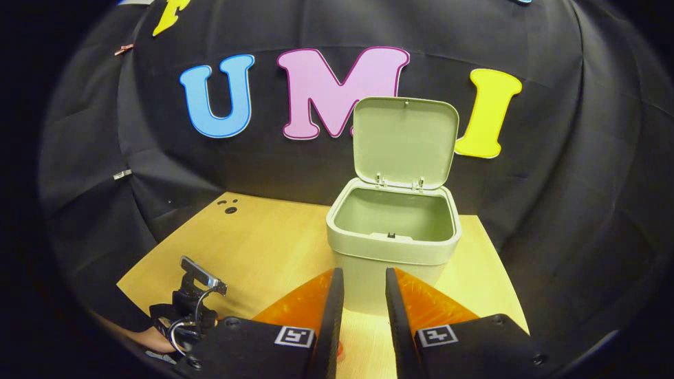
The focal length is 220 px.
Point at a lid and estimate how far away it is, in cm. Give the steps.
Pixel: (404, 126)
Edge pixels: (353, 138), (454, 146)
Span in the image = sqrt((454 - 353)^2 + (146 - 138)^2) = 101 px
Physical span: about 18.7 cm
Distance = focal length * physical span / span in the image = 220 * 18.7 / 101 = 40.7 cm
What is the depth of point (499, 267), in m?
0.47
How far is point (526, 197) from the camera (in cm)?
62.4
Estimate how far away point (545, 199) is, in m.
0.56
